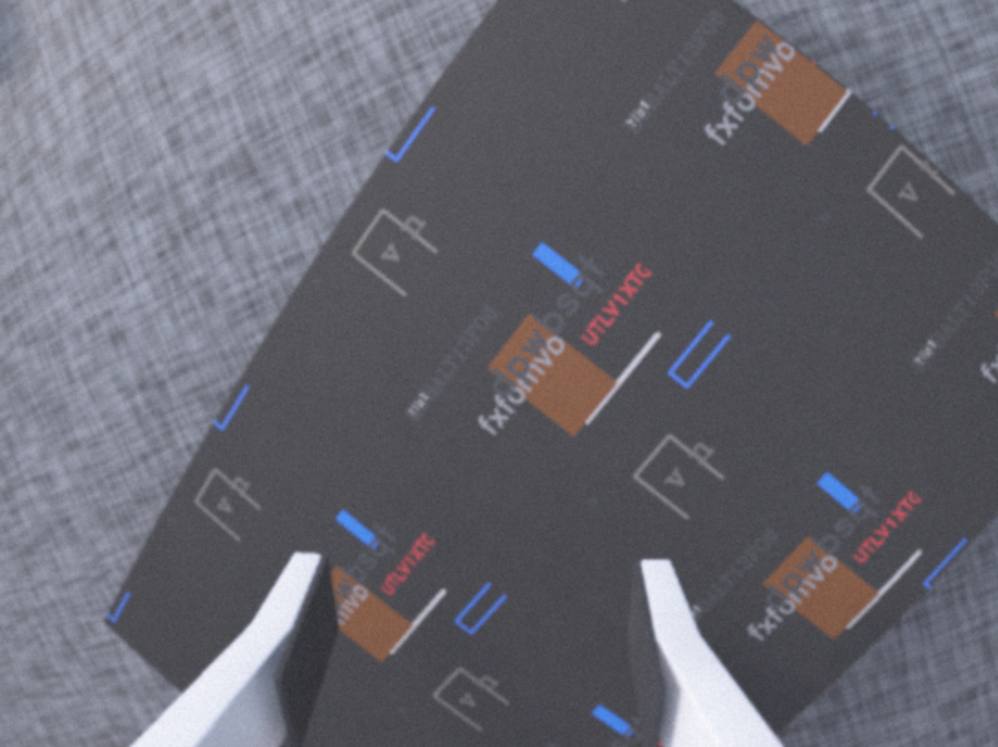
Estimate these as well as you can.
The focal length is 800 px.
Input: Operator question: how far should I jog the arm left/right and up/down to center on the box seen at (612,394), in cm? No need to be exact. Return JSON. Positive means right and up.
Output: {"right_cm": 3, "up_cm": 3}
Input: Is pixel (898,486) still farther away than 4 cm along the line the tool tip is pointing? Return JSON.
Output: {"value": false}
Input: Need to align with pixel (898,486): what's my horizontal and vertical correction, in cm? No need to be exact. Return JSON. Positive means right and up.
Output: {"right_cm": 9, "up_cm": 1}
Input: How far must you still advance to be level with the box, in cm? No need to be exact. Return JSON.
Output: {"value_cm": 3}
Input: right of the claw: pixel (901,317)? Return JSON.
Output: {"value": true}
